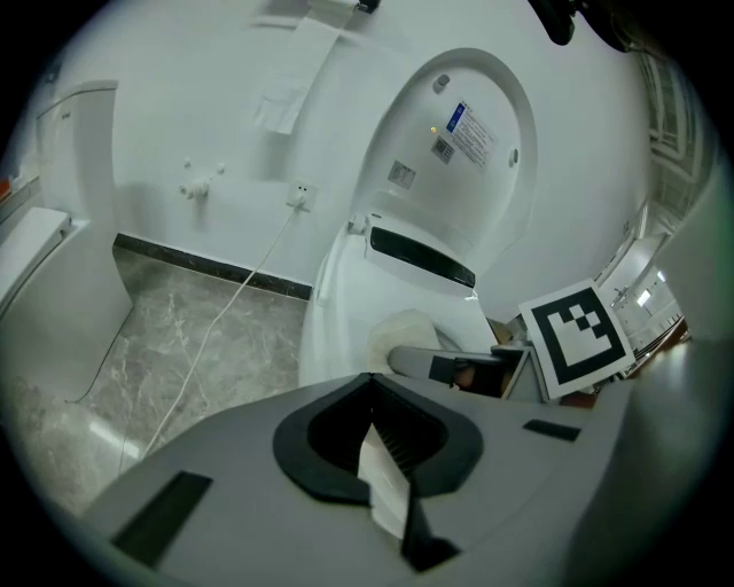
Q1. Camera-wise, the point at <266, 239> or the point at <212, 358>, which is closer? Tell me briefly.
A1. It's the point at <212, 358>.

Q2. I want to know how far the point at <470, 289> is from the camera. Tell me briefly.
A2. It's roughly 391mm from the lens.

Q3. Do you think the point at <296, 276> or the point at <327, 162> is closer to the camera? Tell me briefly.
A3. The nearer one is the point at <327, 162>.

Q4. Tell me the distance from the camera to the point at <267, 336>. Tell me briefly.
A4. 572mm, roughly.

